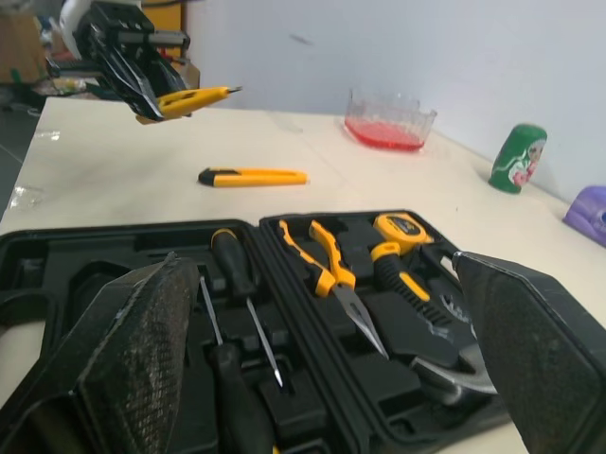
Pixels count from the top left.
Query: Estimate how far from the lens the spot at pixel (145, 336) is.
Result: 65 mm
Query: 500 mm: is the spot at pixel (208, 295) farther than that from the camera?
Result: no
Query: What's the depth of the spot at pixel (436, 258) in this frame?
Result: 376 mm
